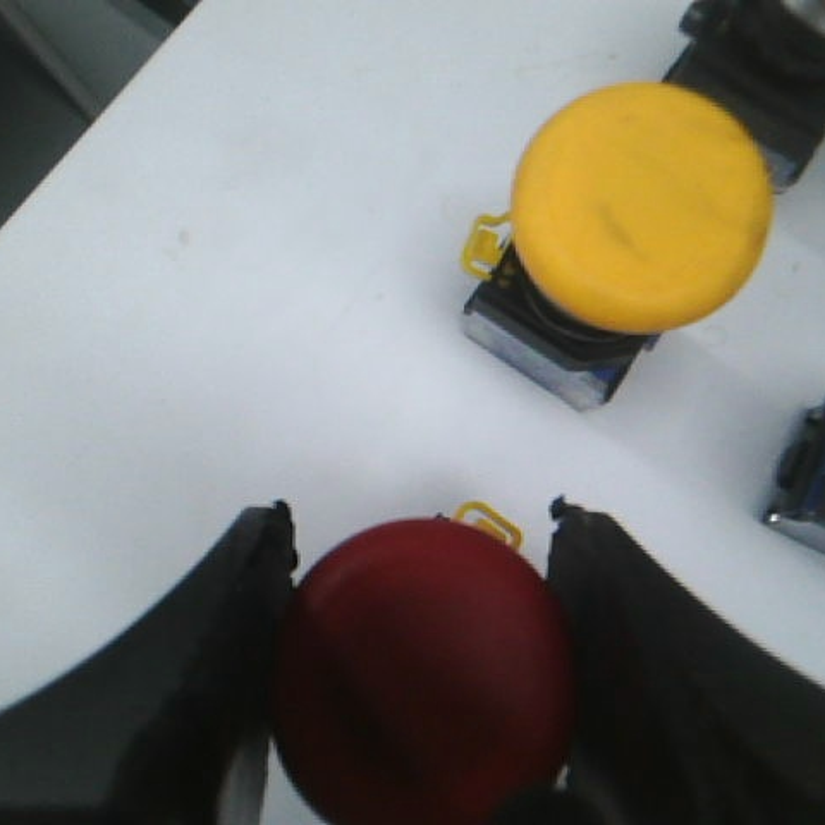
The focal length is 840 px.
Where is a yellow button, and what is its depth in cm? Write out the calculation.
Pixel: (641, 201)
Edges: (513, 239), (765, 176)
Size in the image = sqrt((765 - 513)^2 + (239 - 176)^2) = 260 px
True size: about 3.8 cm
Distance = focal length * true size / size in the image = 840 * 3.8 / 260 = 12.3 cm
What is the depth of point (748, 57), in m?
0.162
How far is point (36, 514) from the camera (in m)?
0.187
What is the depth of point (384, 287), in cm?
19.8
